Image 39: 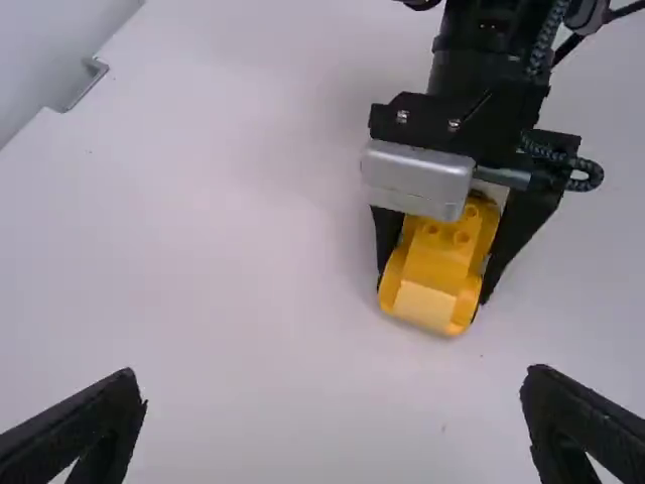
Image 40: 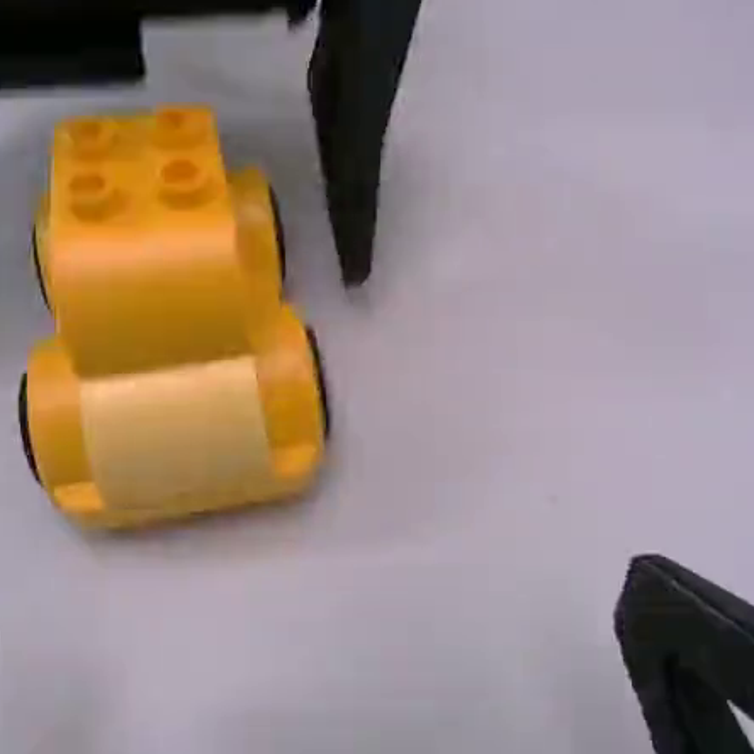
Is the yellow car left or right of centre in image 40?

left

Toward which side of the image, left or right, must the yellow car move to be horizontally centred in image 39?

left

